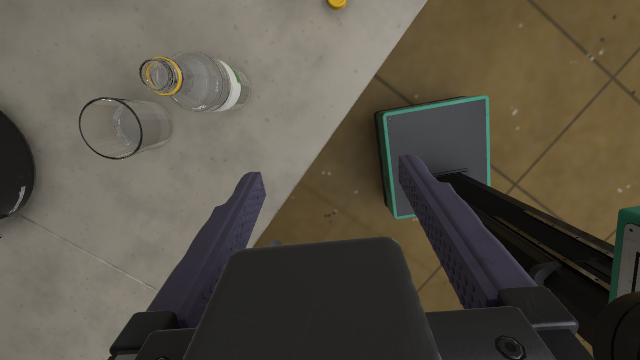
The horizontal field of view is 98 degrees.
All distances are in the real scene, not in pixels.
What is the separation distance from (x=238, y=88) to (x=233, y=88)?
0.022 meters

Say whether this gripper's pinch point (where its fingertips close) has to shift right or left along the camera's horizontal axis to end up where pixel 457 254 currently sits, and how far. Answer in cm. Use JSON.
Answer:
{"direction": "right", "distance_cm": 3.8}

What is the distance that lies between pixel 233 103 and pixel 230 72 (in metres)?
0.043

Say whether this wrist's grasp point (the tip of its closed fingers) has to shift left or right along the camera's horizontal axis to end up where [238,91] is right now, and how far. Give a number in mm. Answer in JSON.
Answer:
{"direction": "left", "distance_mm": 112}

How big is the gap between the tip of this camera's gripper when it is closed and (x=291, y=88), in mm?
308

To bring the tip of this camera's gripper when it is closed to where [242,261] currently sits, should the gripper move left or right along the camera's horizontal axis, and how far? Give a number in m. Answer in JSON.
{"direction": "left", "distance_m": 0.019}

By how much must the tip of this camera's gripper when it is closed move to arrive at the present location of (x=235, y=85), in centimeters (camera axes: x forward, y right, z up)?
(18.1, -11.1, 11.6)

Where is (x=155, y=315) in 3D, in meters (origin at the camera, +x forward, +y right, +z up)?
(0.077, -0.045, -0.037)

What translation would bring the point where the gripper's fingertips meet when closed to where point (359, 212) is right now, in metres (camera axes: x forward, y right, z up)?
(1.233, 0.192, -0.165)

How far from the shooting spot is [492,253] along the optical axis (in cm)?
8.4

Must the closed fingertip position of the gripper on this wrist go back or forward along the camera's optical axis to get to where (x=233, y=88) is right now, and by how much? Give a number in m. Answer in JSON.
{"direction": "forward", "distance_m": 0.174}

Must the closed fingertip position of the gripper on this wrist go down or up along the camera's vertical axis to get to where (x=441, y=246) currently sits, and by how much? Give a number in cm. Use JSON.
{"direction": "down", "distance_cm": 2.7}

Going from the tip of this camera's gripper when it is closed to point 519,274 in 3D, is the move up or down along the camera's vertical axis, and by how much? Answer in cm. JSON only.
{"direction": "down", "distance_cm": 2.8}

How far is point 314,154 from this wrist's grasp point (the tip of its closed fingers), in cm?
30.0

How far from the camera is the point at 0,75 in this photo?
0.430 meters

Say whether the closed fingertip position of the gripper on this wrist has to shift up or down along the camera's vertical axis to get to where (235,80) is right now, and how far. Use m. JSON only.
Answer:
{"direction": "up", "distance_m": 0.122}

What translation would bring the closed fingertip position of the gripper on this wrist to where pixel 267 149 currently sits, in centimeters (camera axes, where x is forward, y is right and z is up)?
(29.4, -9.2, 4.8)

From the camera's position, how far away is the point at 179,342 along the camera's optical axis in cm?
6.0

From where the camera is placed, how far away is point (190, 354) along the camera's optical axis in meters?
0.034

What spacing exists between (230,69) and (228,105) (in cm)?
4.4
